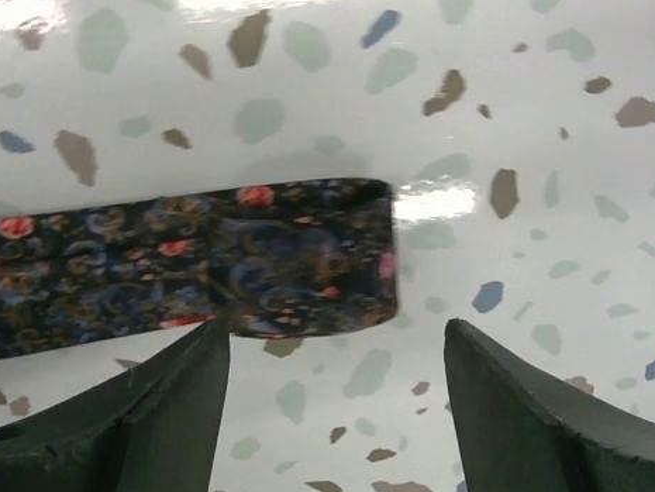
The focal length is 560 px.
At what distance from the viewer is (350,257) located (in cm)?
18.3

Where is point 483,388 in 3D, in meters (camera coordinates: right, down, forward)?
(0.031, 0.028, 0.109)

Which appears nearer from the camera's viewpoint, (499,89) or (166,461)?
(166,461)

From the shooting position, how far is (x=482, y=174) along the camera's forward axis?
219mm

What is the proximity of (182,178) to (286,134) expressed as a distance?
0.137ft

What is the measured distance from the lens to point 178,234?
8.27 inches

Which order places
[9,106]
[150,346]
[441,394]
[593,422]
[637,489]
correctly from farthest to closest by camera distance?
[441,394] → [150,346] → [9,106] → [593,422] → [637,489]

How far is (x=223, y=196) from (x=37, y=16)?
3.29 inches

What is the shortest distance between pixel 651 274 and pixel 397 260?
11.8 centimetres

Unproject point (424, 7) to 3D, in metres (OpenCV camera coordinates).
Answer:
(0.034, -0.084, 0.197)

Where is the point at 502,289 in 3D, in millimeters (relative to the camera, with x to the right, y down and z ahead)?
(76, 19, 237)

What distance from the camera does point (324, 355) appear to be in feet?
0.784

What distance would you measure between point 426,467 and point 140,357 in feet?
0.475

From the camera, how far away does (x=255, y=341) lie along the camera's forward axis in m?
0.233

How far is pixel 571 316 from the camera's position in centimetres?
24.6

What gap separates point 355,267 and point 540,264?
96 mm

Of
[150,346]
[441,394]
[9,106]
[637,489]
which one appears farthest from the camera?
[441,394]

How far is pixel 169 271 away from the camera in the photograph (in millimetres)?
207

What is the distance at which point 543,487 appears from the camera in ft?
0.253

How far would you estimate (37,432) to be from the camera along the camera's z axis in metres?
0.074

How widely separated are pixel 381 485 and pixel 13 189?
0.677 feet

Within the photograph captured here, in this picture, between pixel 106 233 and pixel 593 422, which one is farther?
pixel 106 233

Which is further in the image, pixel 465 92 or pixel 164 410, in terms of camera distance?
pixel 465 92
